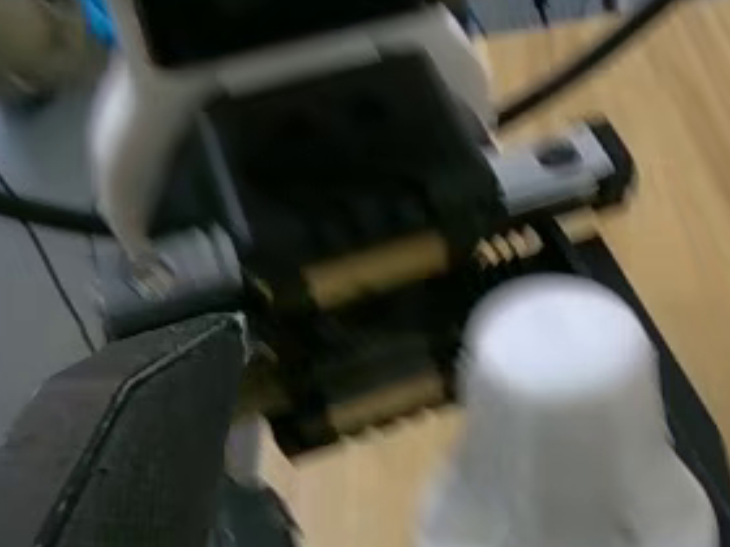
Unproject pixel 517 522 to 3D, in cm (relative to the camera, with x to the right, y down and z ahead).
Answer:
(1.4, 2.3, 9.3)

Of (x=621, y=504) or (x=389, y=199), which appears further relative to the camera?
(x=389, y=199)

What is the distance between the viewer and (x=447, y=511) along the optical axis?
101mm

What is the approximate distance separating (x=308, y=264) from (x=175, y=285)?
2.0 cm

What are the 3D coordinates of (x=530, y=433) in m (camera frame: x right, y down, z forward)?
(0.015, 0.014, 0.089)

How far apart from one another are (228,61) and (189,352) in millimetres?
50

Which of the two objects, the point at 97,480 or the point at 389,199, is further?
the point at 389,199

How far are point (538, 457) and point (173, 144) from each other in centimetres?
7.6

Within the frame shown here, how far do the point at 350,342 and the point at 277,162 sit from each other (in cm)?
2.8

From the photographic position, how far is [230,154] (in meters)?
0.134

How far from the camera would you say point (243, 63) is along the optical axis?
131 millimetres

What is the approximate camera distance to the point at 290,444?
0.152 metres

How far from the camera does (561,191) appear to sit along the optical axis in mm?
153

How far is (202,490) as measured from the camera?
0.304 ft

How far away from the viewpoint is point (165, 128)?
0.141m

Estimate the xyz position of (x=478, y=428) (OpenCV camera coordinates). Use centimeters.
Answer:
(1.1, 1.4, 9.4)

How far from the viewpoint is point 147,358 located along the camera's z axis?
87 mm

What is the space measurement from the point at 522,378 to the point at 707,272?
0.303m

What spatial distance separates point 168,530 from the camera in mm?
84

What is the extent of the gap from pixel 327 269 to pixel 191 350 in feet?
0.128
